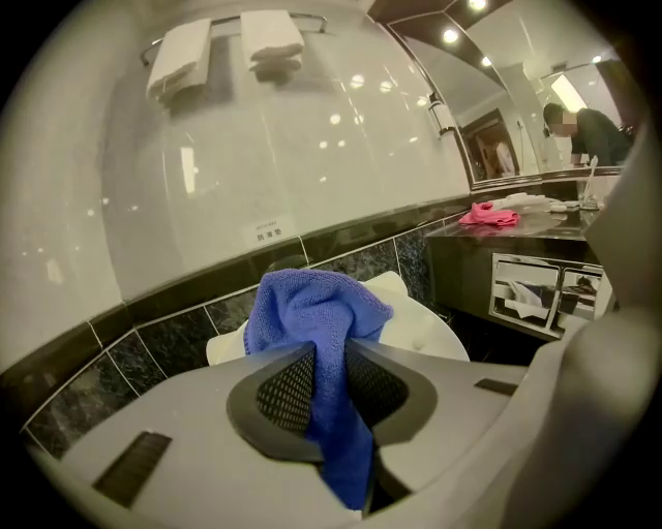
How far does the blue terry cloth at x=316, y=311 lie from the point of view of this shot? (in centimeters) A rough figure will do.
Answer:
about 10 cm
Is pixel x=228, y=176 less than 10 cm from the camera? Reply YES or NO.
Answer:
NO
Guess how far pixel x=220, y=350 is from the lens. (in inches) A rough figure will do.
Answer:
about 9 in
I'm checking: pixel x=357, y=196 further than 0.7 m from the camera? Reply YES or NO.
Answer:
NO
